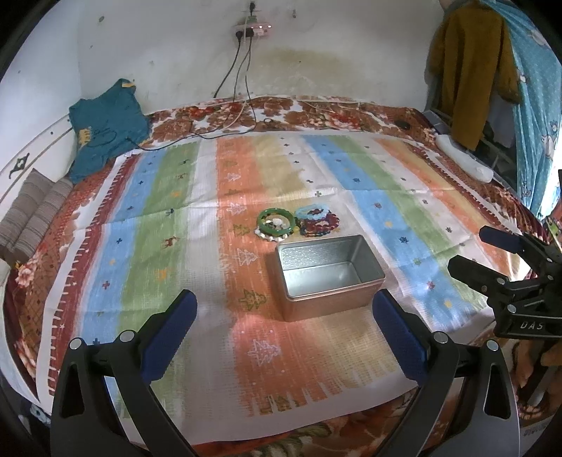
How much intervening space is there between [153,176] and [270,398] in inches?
24.06

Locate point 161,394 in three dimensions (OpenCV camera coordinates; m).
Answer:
(-0.154, 0.203, 0.178)

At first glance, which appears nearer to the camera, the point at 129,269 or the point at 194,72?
the point at 129,269

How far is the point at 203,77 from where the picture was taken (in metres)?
0.82

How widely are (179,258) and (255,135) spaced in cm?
57.4

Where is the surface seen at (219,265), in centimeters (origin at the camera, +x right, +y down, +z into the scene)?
(-10.7, 5.6, 34.2)

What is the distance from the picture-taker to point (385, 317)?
0.09 metres

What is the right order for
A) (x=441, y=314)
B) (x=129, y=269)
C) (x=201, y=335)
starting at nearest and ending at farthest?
(x=201, y=335)
(x=441, y=314)
(x=129, y=269)

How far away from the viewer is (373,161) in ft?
2.23

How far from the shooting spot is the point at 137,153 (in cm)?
63.7

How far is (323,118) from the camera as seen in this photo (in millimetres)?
908

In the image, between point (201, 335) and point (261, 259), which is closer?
point (201, 335)

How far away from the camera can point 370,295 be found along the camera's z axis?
0.29 metres

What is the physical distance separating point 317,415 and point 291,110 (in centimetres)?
107.7

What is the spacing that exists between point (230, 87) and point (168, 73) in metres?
0.35

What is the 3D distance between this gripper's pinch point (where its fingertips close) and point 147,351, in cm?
8.8

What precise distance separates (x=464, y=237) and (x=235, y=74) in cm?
116.4

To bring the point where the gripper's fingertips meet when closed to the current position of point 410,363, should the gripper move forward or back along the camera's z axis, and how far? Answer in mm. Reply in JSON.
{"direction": "back", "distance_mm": 68}

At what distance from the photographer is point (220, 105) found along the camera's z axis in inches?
35.70

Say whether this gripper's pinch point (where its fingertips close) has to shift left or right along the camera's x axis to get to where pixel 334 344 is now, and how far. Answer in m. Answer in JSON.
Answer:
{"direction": "right", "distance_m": 0.067}

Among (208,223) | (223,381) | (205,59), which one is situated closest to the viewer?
(223,381)

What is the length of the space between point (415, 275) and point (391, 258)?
6.0 cm

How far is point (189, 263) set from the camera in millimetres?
342

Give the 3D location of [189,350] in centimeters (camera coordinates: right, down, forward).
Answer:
(-12.6, 15.6, 23.4)

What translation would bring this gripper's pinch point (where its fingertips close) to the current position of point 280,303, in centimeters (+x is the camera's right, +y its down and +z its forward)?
(-0.7, 7.3, 18.2)

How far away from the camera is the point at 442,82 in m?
0.84

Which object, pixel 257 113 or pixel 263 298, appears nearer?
pixel 263 298
